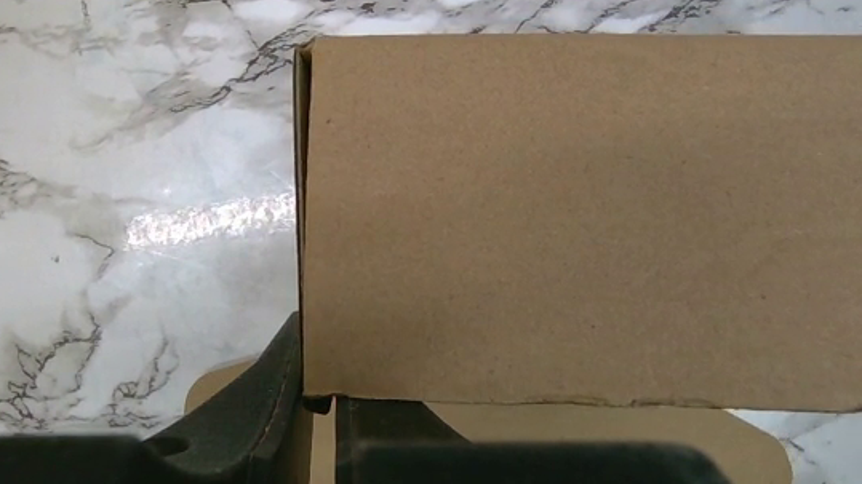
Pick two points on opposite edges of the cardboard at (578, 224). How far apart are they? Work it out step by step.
Actual size ≈ 6.1 cm
Opposite edges: (578, 35), (578, 401)
Size in pixels = 401 - 35 = 366 px
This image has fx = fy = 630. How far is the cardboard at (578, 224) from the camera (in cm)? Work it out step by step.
Depth = focal length × actual size / size in pixels = 630 × 6.1 / 366 = 10.5 cm
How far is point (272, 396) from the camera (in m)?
0.10
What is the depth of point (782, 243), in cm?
9.9
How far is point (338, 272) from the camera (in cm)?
10.0
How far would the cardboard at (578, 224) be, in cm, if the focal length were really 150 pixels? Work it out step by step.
Depth = focal length × actual size / size in pixels = 150 × 6.1 / 366 = 2.5 cm
